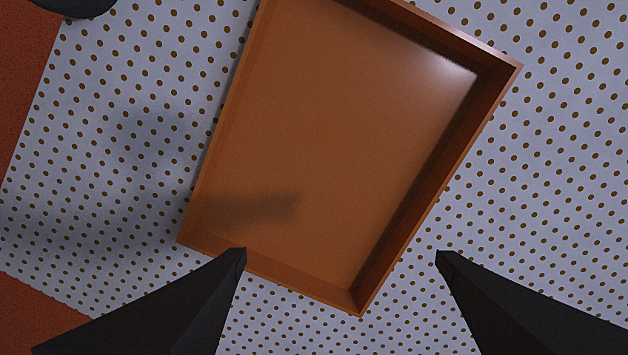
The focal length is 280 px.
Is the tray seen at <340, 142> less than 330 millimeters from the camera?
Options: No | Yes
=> Yes
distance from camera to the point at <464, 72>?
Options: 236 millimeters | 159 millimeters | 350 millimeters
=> 236 millimeters
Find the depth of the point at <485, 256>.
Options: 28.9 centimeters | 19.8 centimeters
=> 28.9 centimeters
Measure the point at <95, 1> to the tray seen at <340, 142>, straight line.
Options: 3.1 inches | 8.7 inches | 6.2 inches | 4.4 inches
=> 8.7 inches
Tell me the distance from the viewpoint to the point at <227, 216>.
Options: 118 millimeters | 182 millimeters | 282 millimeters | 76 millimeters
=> 282 millimeters
